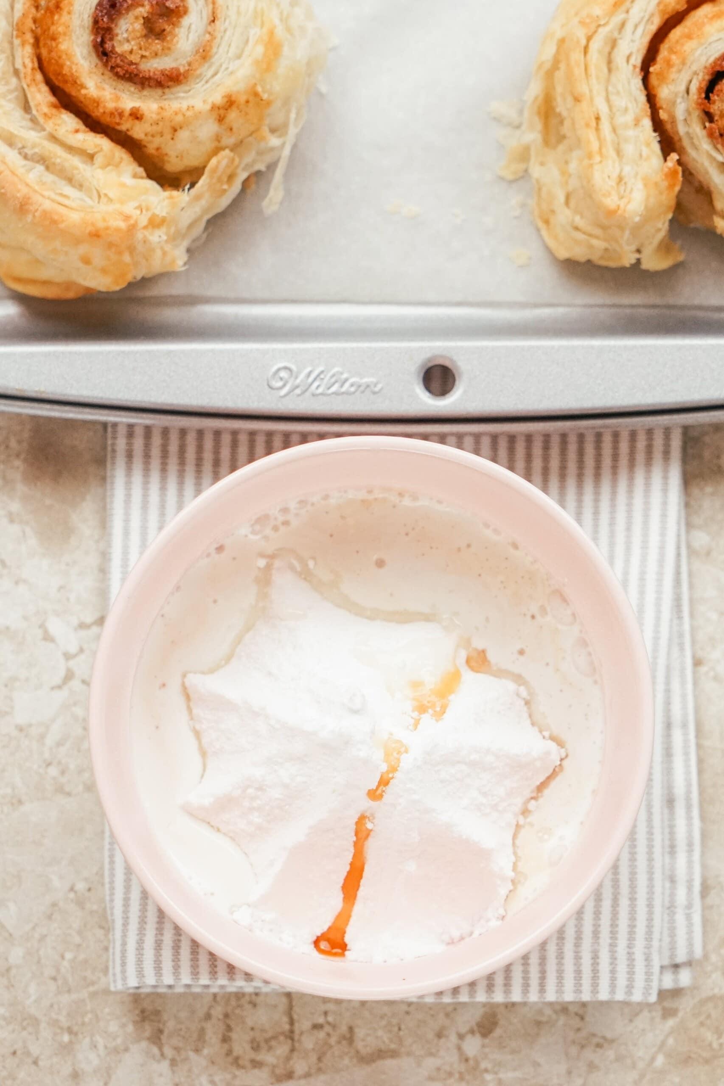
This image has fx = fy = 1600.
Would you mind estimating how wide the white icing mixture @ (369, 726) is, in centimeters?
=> 11.8
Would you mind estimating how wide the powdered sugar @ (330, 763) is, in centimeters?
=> 9.5
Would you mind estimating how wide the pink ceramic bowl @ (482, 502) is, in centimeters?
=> 13.8
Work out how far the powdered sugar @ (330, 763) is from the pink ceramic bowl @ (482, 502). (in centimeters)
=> 7.7
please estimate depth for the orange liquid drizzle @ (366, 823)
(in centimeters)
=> 39.4
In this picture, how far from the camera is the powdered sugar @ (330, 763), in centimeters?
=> 39.2
